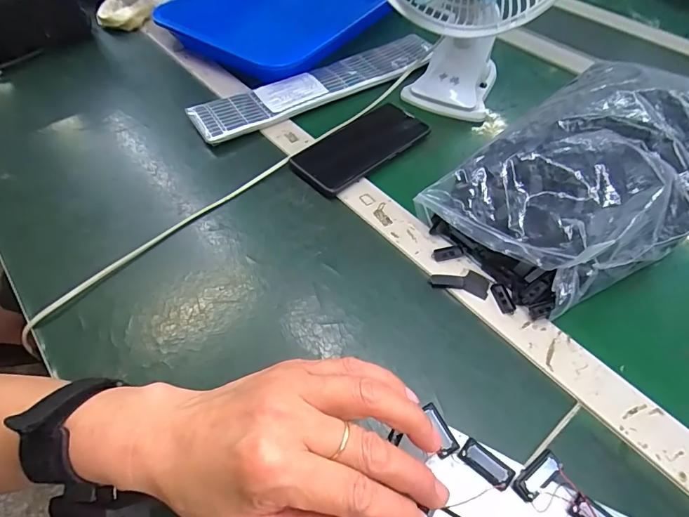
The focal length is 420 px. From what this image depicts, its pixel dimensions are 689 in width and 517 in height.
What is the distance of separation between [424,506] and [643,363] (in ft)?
0.800

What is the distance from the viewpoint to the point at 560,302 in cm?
34.8

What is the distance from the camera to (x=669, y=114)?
39.2 centimetres

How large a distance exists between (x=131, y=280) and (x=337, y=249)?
0.192m

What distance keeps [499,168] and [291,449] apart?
332mm

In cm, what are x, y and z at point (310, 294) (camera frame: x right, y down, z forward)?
(-3.0, 3.2, 36.9)

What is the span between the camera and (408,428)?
20.5 cm

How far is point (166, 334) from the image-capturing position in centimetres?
35.3

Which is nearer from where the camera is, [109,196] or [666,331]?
[666,331]

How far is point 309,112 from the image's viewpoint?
1.736 feet

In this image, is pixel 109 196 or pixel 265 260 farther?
pixel 109 196

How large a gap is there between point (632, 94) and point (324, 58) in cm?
37.5

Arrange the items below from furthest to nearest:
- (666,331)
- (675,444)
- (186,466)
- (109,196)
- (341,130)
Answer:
(341,130) > (109,196) > (666,331) > (675,444) > (186,466)

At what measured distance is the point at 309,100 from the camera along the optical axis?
20.63 inches

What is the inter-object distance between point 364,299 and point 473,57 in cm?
34.6

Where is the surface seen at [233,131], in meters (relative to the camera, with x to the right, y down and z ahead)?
(-0.129, -0.147, 0.488)

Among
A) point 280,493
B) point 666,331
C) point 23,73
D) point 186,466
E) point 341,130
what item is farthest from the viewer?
point 23,73

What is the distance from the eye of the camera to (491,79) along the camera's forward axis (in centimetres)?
55.7

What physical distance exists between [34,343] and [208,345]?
155mm

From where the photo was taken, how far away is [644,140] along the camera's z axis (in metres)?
0.385

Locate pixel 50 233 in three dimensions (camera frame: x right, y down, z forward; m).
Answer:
(-0.296, -0.025, 0.424)

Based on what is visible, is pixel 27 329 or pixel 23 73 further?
pixel 23 73

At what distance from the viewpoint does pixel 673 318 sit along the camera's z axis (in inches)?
14.33
